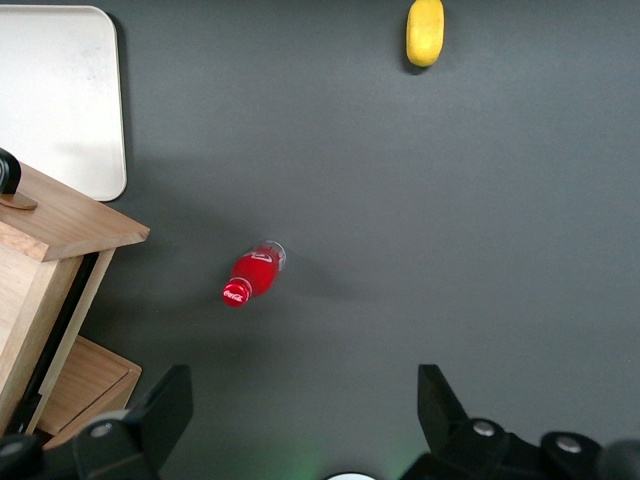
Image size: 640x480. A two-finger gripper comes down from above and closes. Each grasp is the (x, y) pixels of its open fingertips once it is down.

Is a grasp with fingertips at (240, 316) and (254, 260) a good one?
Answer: Yes

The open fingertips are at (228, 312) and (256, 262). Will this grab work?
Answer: Yes

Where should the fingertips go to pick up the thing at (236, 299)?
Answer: [[231, 265], [245, 309]]

